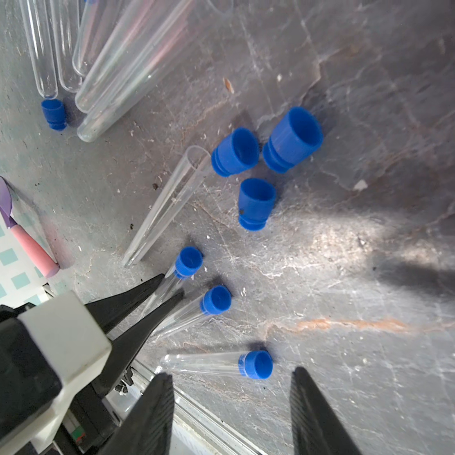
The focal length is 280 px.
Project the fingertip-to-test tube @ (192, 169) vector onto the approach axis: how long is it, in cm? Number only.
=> 9.0
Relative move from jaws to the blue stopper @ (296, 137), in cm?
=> right 2.1 / up 7.5 / forward 3.2
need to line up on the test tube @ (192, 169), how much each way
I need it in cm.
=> left 2.2 / up 5.1
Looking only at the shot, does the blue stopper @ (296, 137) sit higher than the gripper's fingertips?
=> yes
